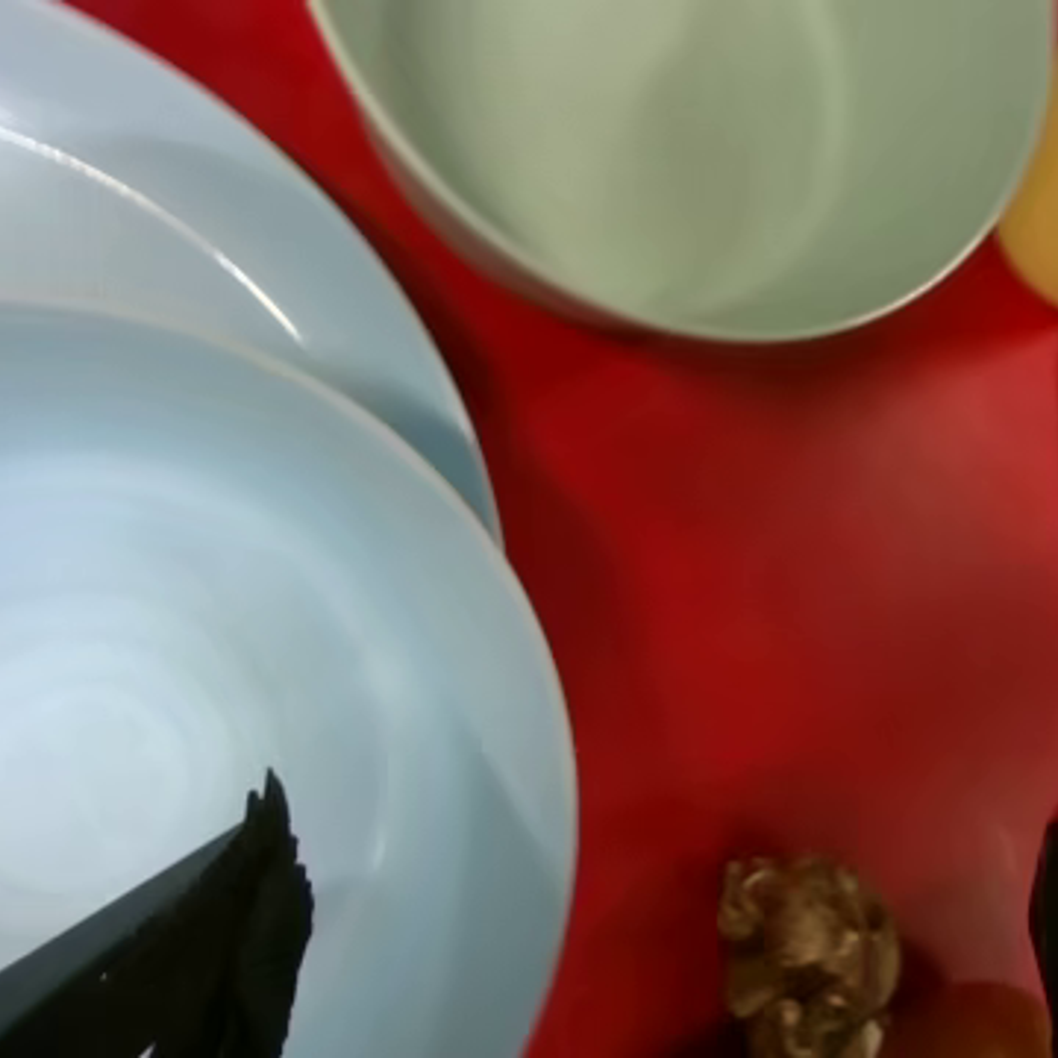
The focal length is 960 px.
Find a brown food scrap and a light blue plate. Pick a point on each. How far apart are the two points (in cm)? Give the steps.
Brown food scrap: at (803, 924), depth ≈ 16.7 cm
Light blue plate: at (119, 583), depth ≈ 14.4 cm
Gap across the image ≈ 12.3 cm
Depth gap = 16.7 - 14.4 = 2.3 cm
Total distance = sqrt(gap across the image^2 + depth gap^2) = sqrt(12.3^2 + 2.3^2) = 12.5 cm
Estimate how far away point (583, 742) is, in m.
0.174
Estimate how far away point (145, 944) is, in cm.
6.8
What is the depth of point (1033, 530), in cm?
21.4
